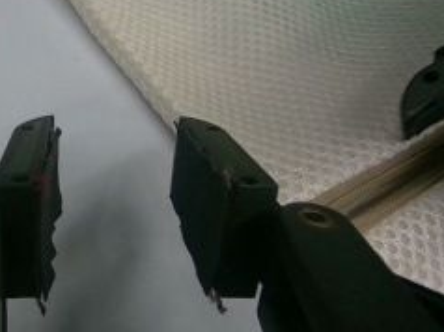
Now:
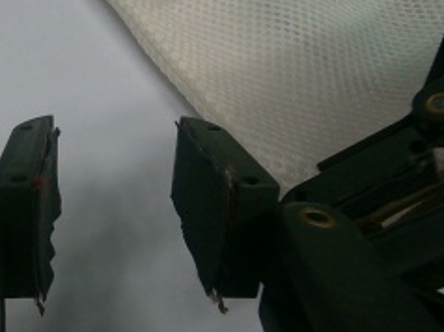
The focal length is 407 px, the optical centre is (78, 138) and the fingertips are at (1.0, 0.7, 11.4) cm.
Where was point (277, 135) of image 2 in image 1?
[231, 117]
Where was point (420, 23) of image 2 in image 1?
out of view
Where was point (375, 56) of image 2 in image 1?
[341, 22]
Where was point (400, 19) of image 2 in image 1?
out of view
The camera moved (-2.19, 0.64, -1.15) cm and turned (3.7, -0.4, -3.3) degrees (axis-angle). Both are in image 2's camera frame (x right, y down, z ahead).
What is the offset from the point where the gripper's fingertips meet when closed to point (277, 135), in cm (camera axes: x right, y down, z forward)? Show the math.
Match in image 1: (231, 117)
Lens distortion: small
Corrected for the turn = (231, 117) rotated by (-3.7, 0.4, 3.3) degrees = (234, 152)
Disparity in x = 234 - 277 = -43 px
Pixels from centre = 234 - 78 = 156 px
Depth = (focal length * move right - pixels from centre * move ahead) / disparity = (407 * (-2.19) - 156 * (-1.15)) / (-43) = (-891.33 - (-179.4)) / (-43) = -711.93 / (-43) = 16.6 cm
Right of the camera = (x - centre x) * depth / focal length = (277 - 78) * 16.6 / 407 = 8.1 cm
Down from the camera = (y - centre y) * depth / focal length = (135 - 138) * 16.6 / 407 = -0.1 cm
From the fingertips = (right, down, depth) - fingertips = (8.1, -0.1, 16.6) - (1.0, 0.7, 11.4) = (7.1, -0.8, 5.2) cm
Is that point where the fingertips would close? no
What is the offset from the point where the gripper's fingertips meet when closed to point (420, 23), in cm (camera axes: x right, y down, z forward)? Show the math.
Match in image 1: out of view, so can't triangulate
Depth by eye ~ 19.7 cm
Right of the camera ~ 16.8 cm
Down from the camera ~ -5.7 cm
From the fingertips = (right, down, depth) - fingertips = (16.8, -5.7, 19.7) - (1.0, 0.7, 11.4) = (15.8, -6.4, 8.3) cm
Is that point where the fingertips would close? no
